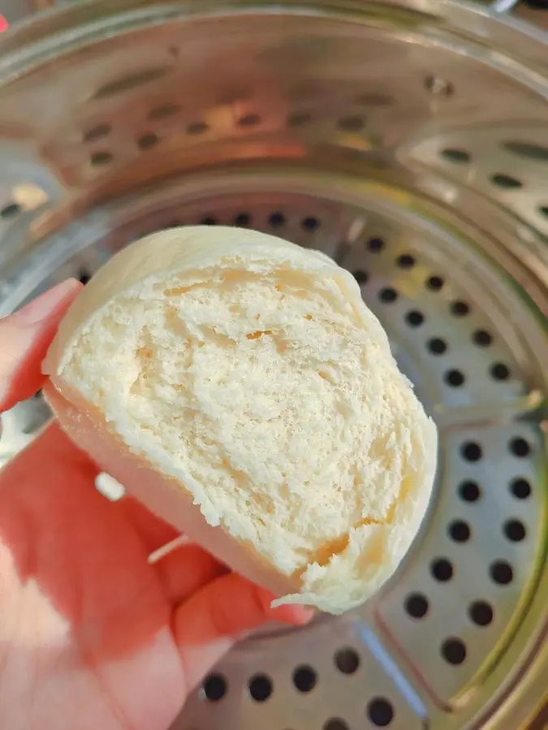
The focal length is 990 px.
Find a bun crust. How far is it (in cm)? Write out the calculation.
Location: (248, 408)
Endpoints: (102, 268), (404, 554)
Size in the image = √((404 - 102)² + (554 - 268)²) = 416 px
True size ≈ 8.2 cm
Depth = focal length × true size / size in the image = 990 × 8.2 / 416 = 19.5 cm
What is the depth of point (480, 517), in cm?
25.0
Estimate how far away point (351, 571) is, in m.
0.192
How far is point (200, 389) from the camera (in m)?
0.193
